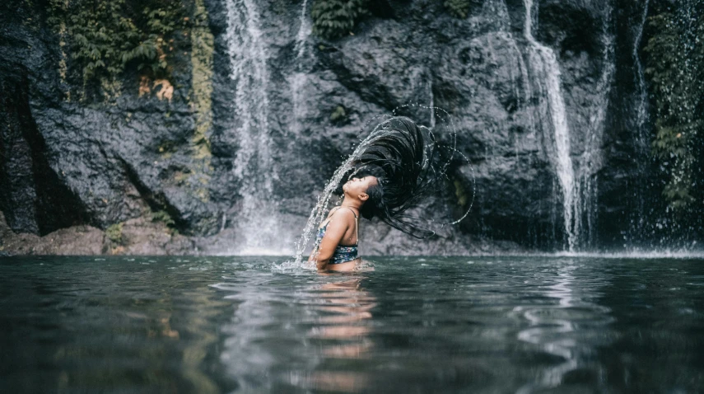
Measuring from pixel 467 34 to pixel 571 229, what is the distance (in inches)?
225

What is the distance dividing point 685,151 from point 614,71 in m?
2.68

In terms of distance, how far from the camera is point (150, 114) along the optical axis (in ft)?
48.0

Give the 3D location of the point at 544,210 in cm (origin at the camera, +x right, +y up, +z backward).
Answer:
(485, -34, -1412)

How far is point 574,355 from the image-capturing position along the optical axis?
2.36 meters

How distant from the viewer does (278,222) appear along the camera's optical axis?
14438 millimetres

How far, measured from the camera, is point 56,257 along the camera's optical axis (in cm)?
1041

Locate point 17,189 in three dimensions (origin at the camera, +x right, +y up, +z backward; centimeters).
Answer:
(-819, 17, -1375)

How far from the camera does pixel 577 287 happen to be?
16.4 feet

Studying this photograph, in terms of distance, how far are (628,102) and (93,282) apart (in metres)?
13.7

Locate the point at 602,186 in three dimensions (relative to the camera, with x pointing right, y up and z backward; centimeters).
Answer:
(632, 26, -1417)

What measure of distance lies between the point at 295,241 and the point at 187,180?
10.4 ft

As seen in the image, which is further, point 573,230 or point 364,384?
point 573,230

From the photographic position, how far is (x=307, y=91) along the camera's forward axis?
14.8 m

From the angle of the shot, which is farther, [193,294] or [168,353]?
[193,294]

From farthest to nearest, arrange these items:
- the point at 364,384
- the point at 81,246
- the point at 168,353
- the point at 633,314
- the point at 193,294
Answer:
the point at 81,246
the point at 193,294
the point at 633,314
the point at 168,353
the point at 364,384

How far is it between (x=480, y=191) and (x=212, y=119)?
722 centimetres

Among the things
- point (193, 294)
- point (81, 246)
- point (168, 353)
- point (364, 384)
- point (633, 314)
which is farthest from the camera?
point (81, 246)

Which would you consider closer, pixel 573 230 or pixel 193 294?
pixel 193 294

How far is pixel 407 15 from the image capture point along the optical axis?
49.6 ft

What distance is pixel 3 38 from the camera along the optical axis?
13750 mm

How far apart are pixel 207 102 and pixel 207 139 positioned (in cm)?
101

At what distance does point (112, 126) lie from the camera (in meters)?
14.4
